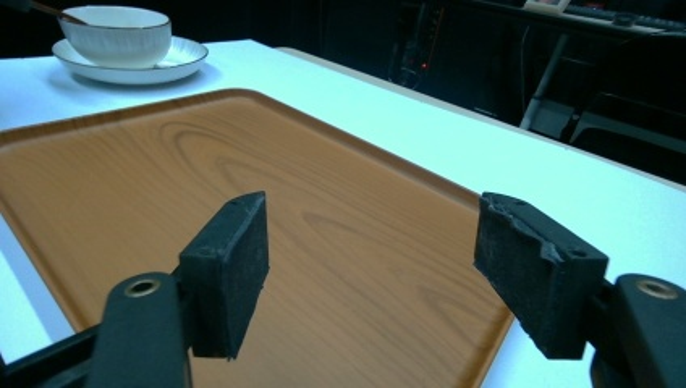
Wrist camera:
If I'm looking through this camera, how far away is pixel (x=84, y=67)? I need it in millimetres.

Close to 397 millimetres.

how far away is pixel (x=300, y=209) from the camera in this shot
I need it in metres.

I'd say 0.271 metres.

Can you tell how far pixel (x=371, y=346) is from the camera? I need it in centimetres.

About 18.2 centimetres from the camera.

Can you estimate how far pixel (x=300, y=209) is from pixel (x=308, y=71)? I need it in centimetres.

It comes to 36.4 centimetres.

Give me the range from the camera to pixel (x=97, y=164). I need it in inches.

Roughly 11.3 inches.

